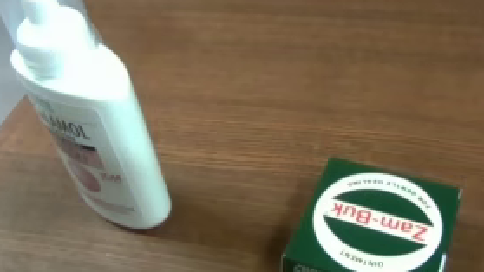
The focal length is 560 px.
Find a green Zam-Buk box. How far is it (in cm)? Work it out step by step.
Position in the image: (379, 243)
Opposite edges: (297, 223), (446, 259)
Size in the image = √((446 - 297)² + (259 - 223)²) = 153 px
Real size ≈ 6.6 cm
Distance = focal length × real size / size in the image = 560 × 6.6 / 153 = 24.2 cm
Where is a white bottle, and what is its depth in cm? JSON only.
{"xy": [92, 103], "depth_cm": 22.0}
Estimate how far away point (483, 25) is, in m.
0.386
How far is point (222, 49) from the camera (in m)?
0.391
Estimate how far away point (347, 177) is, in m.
0.269
